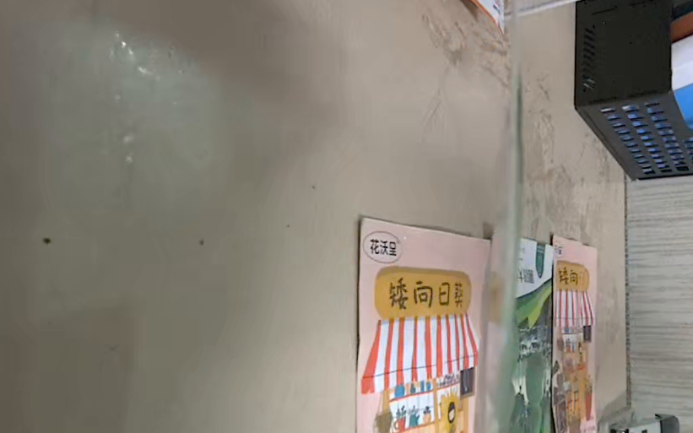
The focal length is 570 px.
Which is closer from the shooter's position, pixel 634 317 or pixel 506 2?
pixel 506 2

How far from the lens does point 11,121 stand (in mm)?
166

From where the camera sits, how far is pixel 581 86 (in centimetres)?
51.4

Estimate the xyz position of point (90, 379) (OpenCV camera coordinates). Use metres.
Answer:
(-0.065, 0.042, 0.172)

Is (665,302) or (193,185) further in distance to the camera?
(665,302)

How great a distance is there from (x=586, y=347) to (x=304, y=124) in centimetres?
37.6

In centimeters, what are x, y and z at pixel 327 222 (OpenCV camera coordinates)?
(-0.5, 0.3, 24.5)

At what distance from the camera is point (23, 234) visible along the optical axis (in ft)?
0.540

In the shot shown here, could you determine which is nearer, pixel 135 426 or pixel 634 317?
pixel 135 426

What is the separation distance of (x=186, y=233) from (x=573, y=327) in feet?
1.215

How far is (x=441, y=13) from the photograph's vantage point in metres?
0.329

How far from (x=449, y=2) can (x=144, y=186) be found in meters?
0.218

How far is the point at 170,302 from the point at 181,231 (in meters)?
0.021

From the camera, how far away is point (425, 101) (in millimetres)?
308

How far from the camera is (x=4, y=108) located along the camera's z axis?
0.541ft

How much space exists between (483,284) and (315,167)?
149 mm

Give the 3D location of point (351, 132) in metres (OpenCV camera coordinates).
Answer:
(0.005, -0.034, 0.261)

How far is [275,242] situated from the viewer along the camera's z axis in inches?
8.80

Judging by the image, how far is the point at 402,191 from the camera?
28.7 centimetres

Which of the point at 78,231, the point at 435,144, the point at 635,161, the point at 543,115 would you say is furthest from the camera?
the point at 635,161

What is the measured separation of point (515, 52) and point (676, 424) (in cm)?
46.2

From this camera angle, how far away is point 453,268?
316 mm

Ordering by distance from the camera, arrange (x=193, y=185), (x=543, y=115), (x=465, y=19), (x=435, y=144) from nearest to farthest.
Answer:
1. (x=193, y=185)
2. (x=435, y=144)
3. (x=465, y=19)
4. (x=543, y=115)
